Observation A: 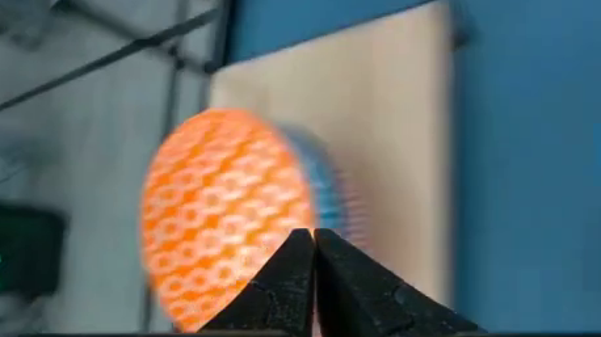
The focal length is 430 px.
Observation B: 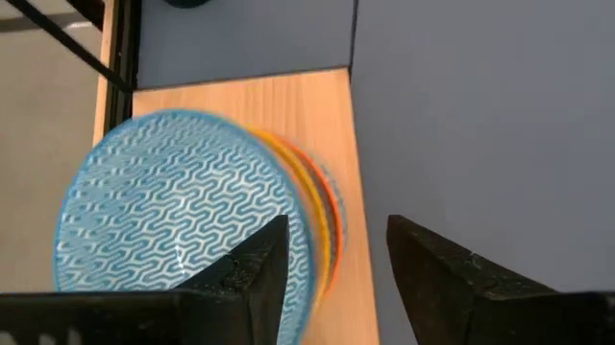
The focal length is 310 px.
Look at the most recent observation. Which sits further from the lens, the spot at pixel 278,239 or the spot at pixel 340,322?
The spot at pixel 340,322

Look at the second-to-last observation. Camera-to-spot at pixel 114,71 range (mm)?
About 2318 millimetres

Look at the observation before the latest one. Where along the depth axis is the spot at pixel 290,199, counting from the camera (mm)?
About 176 millimetres

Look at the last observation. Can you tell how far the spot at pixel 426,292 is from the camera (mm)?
About 78 millimetres

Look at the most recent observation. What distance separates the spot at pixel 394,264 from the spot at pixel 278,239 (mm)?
About 40 millimetres

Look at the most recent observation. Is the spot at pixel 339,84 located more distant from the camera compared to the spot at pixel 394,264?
Yes

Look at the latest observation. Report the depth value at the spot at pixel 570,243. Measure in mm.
About 279 millimetres

